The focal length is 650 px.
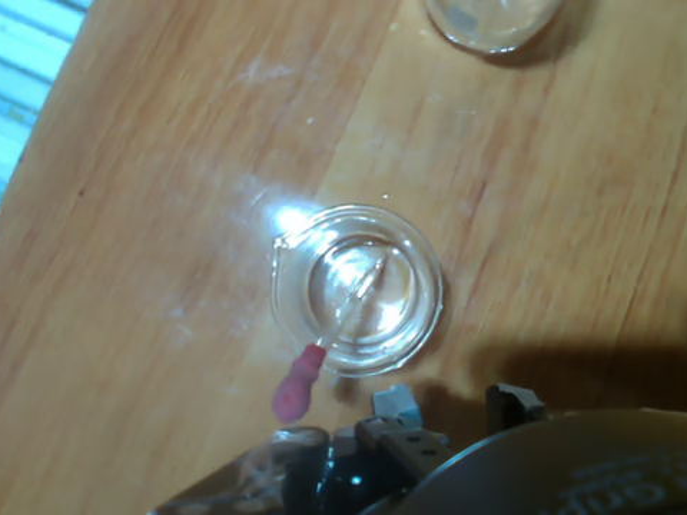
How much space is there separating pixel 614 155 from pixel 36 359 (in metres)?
0.338

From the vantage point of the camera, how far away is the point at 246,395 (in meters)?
0.355

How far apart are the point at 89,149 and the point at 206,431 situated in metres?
0.172

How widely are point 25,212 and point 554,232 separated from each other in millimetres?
296

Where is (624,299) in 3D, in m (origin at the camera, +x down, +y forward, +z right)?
(0.023, 0.348, 0.150)

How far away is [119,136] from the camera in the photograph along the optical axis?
0.369 metres

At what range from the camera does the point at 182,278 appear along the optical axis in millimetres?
362

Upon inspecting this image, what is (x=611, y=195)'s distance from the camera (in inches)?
13.81

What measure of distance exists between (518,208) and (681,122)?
97mm

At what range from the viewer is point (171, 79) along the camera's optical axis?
1.210 feet

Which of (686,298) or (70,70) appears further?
(70,70)

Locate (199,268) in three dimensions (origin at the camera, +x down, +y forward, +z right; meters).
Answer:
(0.006, 0.361, -0.080)

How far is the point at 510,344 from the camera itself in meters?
0.349

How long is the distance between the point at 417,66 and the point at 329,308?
0.142 meters

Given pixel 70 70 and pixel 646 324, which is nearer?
pixel 646 324

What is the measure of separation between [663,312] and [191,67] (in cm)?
29.1

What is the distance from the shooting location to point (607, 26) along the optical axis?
0.356 m

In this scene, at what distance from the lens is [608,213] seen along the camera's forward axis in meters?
0.350

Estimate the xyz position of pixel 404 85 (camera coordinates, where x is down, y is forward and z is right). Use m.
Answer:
(-0.096, 0.361, 0.034)

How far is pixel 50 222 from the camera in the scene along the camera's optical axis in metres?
0.368
